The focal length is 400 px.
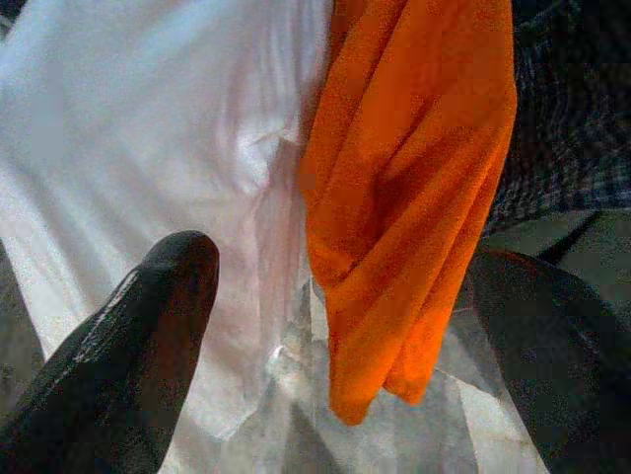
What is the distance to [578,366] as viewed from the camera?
6.5 cm

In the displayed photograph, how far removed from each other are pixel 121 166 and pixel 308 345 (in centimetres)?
64.7

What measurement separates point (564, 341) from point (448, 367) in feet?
2.623

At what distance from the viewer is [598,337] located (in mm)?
64

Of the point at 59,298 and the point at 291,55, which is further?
the point at 291,55

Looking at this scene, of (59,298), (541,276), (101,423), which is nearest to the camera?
(101,423)

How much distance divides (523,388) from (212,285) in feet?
0.239

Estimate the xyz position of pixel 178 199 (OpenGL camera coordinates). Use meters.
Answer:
(-0.079, 0.020, -0.225)

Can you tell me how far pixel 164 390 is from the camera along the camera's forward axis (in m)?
0.071

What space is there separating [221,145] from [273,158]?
0.240 ft

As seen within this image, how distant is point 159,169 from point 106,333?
0.512ft

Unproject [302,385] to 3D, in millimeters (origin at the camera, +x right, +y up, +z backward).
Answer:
(-32, -274, -728)

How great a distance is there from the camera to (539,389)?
75mm

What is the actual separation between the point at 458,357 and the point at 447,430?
0.147 metres

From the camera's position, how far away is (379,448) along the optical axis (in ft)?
2.263

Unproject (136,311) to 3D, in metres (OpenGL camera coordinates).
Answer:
(-0.030, -0.012, -0.065)

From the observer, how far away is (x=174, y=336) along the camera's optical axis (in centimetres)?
7.3

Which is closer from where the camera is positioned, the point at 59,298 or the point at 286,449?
the point at 59,298

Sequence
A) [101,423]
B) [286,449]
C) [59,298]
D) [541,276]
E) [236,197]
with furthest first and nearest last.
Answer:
[286,449] > [236,197] > [59,298] > [541,276] > [101,423]

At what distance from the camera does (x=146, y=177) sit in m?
0.193

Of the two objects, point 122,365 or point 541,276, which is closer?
point 122,365

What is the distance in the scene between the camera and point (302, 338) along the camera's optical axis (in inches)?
30.64

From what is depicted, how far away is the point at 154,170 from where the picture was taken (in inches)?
7.78
